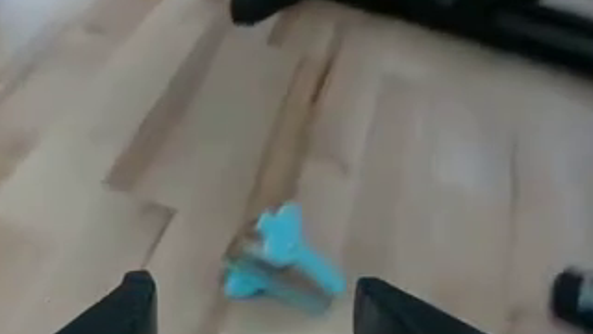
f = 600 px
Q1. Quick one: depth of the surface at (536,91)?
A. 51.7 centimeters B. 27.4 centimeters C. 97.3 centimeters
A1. A.

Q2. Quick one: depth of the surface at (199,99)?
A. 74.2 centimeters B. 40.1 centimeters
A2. B.

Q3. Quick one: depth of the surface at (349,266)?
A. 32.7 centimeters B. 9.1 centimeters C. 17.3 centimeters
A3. A.

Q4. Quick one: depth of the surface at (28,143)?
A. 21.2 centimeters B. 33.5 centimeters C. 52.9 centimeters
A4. B.

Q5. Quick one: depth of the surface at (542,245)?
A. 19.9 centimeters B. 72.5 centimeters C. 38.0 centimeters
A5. C.

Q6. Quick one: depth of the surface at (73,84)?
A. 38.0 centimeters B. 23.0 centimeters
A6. A.

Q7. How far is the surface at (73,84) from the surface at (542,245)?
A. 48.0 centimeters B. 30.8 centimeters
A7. B.

